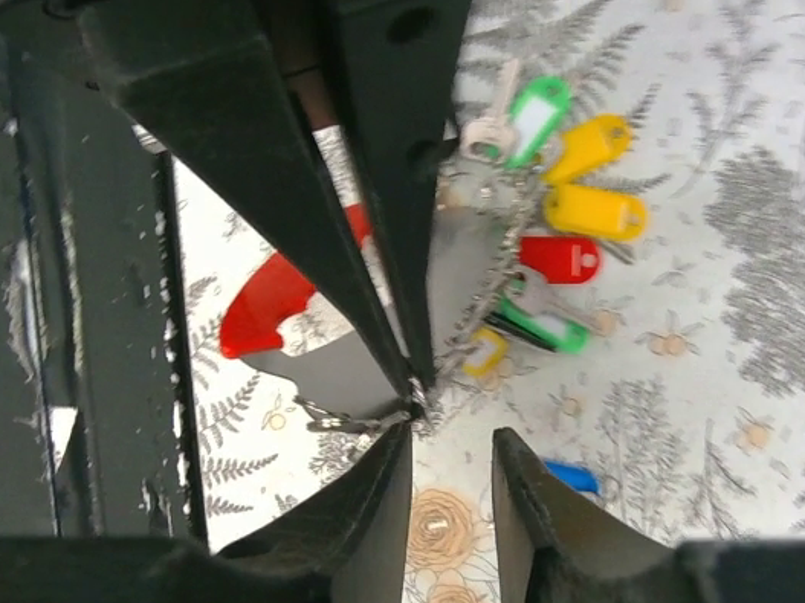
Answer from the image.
the yellow tag @ column 596, row 142_width ... 21 mm.
the yellow tag @ column 596, row 142 major axis length ... 38 mm.
estimated 3D distance, the yellow tag @ column 596, row 142 to the silver key @ column 532, row 295 ... 77 mm.
